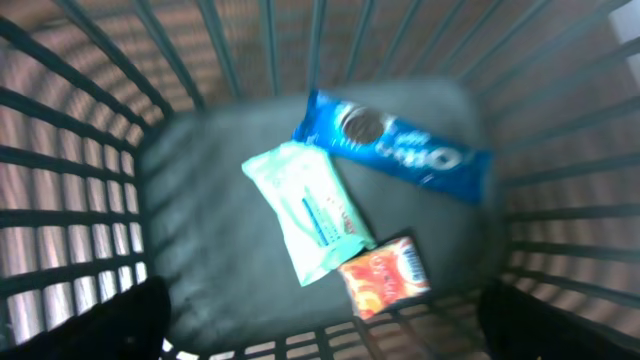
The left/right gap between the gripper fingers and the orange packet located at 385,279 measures 0.058 meters right.
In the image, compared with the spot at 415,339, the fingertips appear higher.
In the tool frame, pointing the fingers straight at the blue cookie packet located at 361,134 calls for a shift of 0.039 meters right and 0.029 meters down.
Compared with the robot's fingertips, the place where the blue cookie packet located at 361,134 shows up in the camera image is higher.
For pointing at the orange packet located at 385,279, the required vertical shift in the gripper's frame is down.
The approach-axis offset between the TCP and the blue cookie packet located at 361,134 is 0.239 meters.
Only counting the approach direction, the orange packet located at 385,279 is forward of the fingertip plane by 0.157 meters.
